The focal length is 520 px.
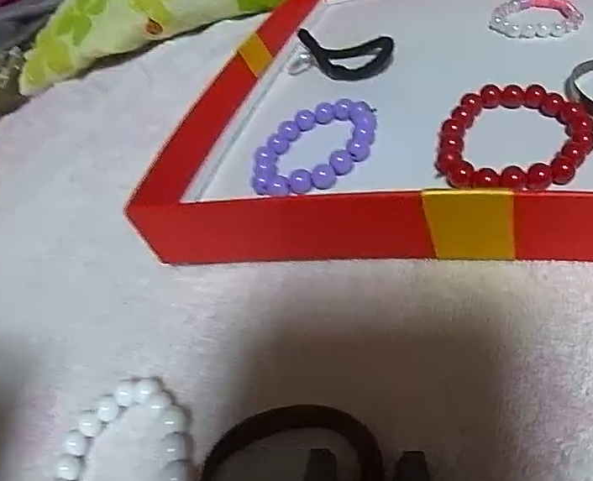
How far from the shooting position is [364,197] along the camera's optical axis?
0.15 meters

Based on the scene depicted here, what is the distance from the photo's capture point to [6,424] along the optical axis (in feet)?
0.62

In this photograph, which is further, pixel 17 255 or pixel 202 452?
pixel 17 255

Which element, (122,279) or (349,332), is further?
(122,279)

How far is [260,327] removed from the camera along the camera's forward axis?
169mm

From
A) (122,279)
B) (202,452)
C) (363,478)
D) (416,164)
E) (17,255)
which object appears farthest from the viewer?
(17,255)

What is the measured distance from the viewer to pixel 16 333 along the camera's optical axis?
0.23 m

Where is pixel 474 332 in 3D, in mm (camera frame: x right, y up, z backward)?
(50, -25, -138)

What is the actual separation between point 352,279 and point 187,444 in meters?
0.07

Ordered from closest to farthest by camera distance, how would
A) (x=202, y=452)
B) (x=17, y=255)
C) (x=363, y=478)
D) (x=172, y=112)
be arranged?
(x=363, y=478)
(x=202, y=452)
(x=17, y=255)
(x=172, y=112)

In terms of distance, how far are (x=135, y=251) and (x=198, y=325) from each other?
0.220 feet

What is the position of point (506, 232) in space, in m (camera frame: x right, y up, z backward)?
(0.060, 0.004, -0.141)

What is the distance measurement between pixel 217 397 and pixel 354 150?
4.25 inches

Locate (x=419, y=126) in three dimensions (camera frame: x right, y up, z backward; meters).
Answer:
(0.050, 0.049, -0.209)

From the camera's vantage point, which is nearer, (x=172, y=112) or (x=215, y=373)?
(x=215, y=373)

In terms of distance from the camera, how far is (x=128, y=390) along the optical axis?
167 mm

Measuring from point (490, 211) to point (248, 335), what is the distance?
0.284 feet

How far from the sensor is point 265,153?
223mm

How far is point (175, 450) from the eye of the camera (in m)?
0.14

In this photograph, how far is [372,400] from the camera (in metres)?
0.14

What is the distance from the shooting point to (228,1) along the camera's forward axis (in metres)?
0.42

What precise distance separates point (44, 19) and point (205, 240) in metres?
0.67

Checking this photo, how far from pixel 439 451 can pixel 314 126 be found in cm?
16.1
